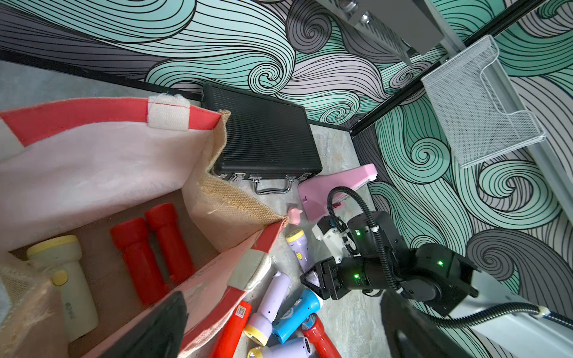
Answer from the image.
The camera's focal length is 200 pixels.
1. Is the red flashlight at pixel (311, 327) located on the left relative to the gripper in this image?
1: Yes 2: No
2: No
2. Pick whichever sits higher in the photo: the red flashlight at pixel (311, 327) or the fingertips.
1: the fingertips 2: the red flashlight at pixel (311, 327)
1: the fingertips
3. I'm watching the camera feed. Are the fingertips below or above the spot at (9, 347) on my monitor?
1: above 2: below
1: above
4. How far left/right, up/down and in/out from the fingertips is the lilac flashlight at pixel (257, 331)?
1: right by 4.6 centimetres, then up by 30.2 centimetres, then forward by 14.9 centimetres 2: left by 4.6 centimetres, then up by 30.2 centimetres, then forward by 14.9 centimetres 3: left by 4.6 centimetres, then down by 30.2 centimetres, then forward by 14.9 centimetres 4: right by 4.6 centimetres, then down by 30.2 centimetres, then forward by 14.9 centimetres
3: left by 4.6 centimetres, then down by 30.2 centimetres, then forward by 14.9 centimetres
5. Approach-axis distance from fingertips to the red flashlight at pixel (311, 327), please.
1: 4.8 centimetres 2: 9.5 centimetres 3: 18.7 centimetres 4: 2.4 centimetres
3: 18.7 centimetres
